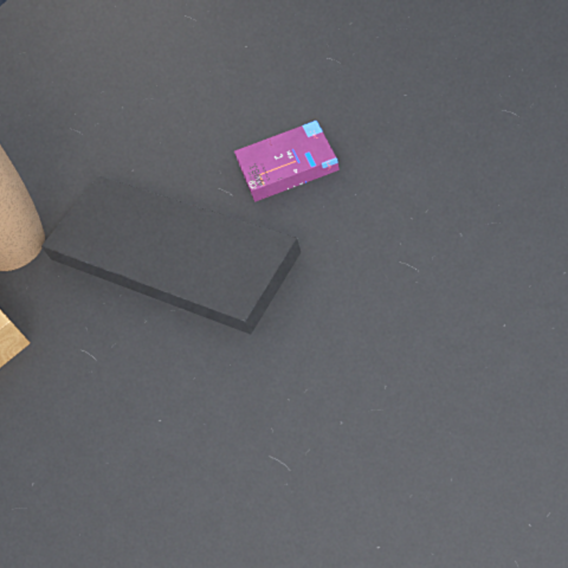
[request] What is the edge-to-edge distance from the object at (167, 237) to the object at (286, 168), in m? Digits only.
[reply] 0.04
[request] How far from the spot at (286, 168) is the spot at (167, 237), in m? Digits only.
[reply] 0.13
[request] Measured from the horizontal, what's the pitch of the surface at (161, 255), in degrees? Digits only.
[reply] 0
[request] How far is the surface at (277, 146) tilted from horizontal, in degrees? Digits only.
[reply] 0
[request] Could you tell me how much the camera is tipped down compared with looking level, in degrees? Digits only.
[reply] 53
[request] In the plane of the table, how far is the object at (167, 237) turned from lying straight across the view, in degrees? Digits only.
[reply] 29
